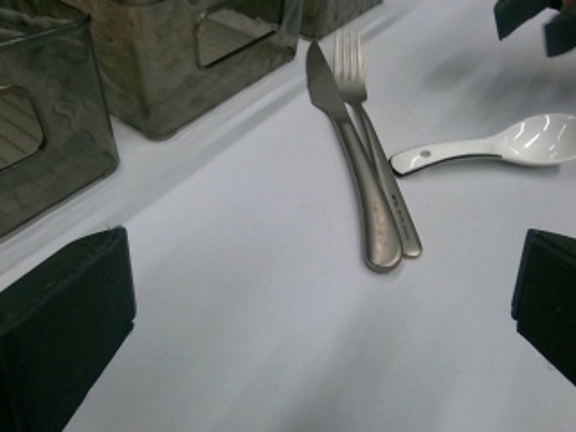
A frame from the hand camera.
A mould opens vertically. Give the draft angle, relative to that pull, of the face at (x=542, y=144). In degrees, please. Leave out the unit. 65
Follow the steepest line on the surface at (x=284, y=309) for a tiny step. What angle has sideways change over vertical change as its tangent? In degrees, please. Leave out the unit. 90
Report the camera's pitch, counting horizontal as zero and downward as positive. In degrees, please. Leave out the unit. 48
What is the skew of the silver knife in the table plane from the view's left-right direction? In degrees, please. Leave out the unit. 82
